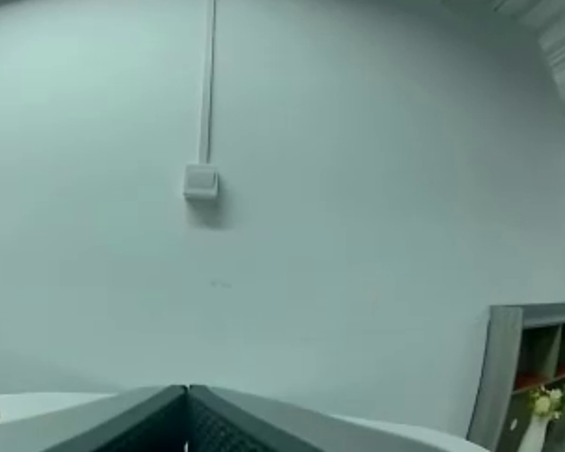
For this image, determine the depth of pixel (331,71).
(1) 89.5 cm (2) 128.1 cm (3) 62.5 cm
1
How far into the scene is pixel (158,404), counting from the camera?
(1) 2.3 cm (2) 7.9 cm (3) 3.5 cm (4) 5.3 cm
2
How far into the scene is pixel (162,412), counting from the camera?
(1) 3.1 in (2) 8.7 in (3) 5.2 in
1
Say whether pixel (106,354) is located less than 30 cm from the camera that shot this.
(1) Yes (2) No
2
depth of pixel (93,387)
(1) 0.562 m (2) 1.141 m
1
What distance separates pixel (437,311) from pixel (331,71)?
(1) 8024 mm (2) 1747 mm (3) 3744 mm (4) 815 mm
4
